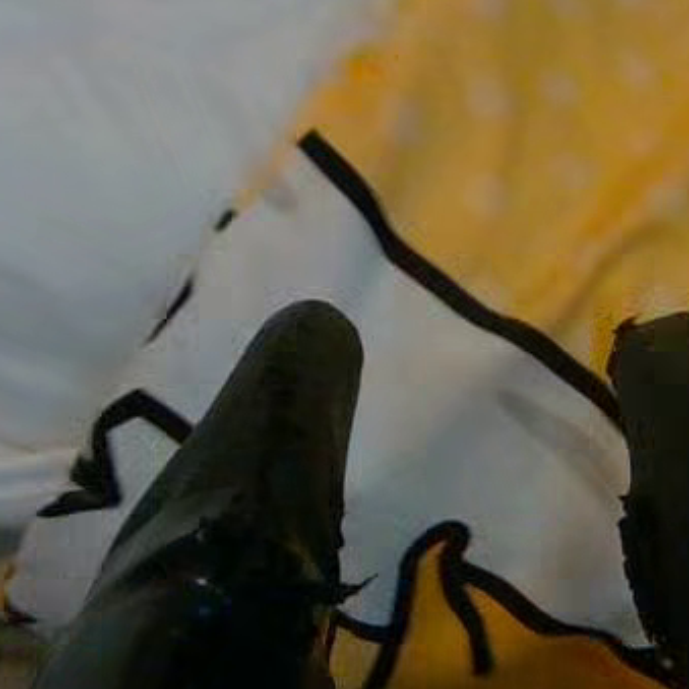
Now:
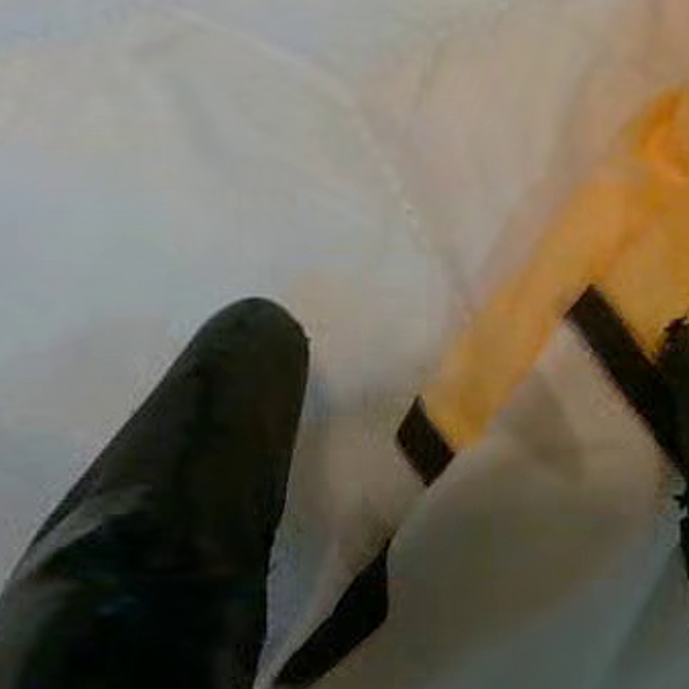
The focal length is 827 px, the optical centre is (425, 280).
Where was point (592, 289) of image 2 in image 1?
[314, 132]
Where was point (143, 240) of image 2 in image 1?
[75, 121]
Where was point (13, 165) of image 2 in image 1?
[4, 89]
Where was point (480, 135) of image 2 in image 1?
[258, 59]
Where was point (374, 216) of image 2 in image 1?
[200, 102]
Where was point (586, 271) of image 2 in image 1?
[311, 118]
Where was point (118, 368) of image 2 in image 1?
[65, 183]
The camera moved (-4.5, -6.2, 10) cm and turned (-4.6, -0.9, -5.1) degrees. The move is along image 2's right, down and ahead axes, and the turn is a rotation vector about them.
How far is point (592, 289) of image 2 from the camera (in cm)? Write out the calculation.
Same point in image 1: (314, 132)
Lens distortion: small
Corrected for the turn = (314, 132) rotated by (4.6, 0.9, 5.1) degrees = (342, 54)
Parallax in x = 342 - 592 = -250 px
Pixels from centre = 342 - 425 = -83 px
Depth = (focal length × move right - pixels from centre × move ahead) / parallax = (827 × (-4.5) - (-83) × 10) / (-250) = (-3721.5 - (-830)) / (-250) = -2891.5 / (-250) = 11.6 cm
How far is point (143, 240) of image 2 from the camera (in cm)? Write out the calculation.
Same point in image 1: (75, 121)
Lens distortion: small
Corrected for the turn = (75, 121) rotated by (4.6, 0.9, 5.1) degrees = (102, 22)
Parallax in y = 22 - 240 = -218 px
Pixels from centre = 22 - 280 = -258 px
Depth = (focal length × move down - pixels from centre × move ahead) / parallax = (827 × (-6.2) - (-258) × 10) / (-218) = (-5127.4 - (-2580)) / (-218) = -2547.4 / (-218) = 11.7 cm
